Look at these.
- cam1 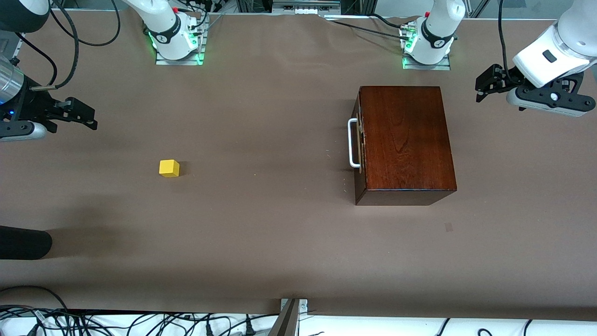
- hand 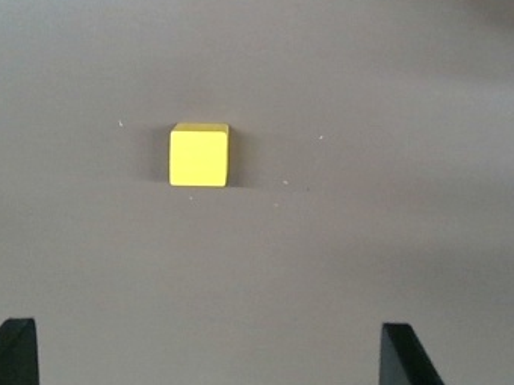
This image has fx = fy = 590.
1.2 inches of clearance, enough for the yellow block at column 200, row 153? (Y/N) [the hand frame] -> N
